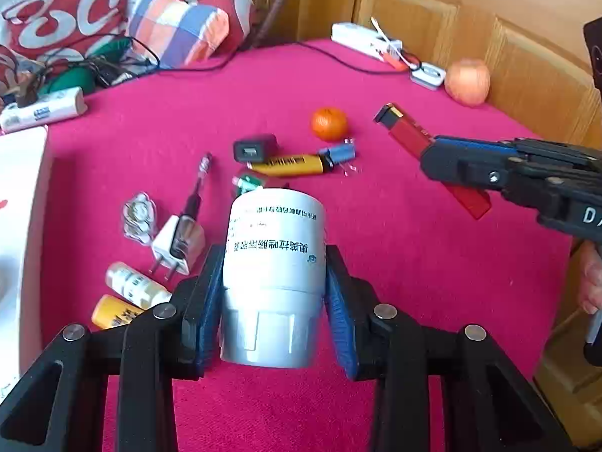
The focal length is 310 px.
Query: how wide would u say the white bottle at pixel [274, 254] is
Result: ~3 cm
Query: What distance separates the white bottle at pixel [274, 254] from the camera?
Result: ~9 cm
